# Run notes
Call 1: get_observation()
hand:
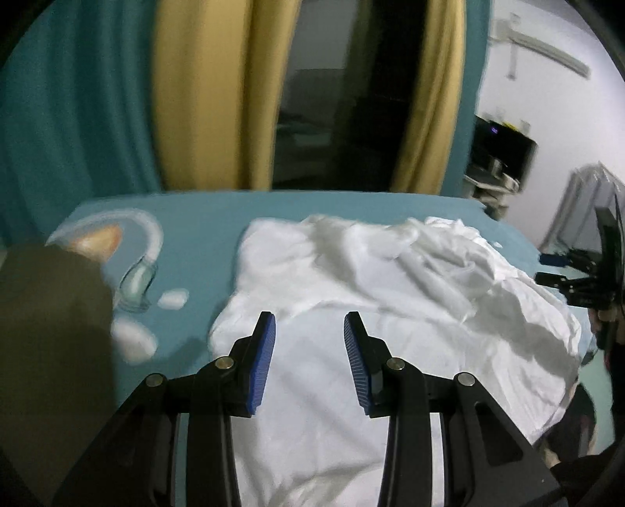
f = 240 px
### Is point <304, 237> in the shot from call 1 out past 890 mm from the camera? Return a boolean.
False

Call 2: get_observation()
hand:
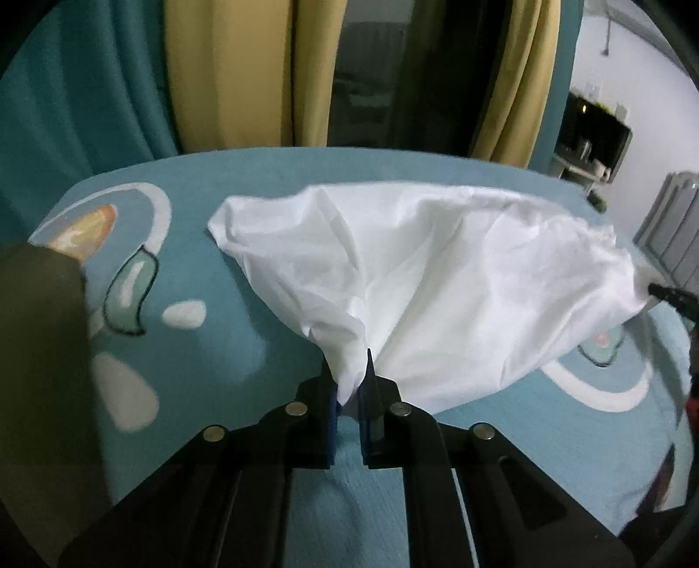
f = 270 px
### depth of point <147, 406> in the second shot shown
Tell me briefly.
Depth: 113 mm.

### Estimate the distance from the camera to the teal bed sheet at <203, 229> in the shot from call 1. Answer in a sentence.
Its depth is about 346 mm.

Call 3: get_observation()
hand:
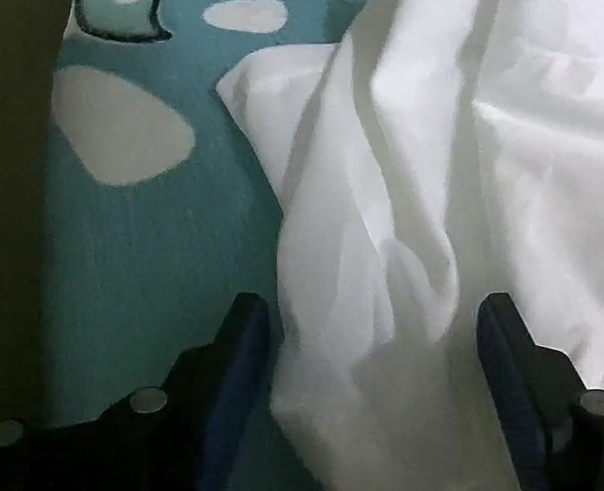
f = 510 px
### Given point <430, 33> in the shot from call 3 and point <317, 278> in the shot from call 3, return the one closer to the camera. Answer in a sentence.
I'd say point <317, 278> in the shot from call 3.

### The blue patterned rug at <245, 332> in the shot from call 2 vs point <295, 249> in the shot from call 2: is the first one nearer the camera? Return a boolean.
True

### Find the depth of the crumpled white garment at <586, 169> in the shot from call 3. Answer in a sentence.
It's about 136 mm away.

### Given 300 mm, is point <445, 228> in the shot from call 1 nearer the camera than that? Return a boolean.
False

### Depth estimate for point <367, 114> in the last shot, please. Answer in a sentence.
Its depth is about 146 mm.

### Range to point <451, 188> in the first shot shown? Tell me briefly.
1036 mm, roughly.

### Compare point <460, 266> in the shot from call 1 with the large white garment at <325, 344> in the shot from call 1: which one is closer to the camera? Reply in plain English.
the large white garment at <325, 344> in the shot from call 1

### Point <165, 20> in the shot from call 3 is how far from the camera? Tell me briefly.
Roughly 189 mm.

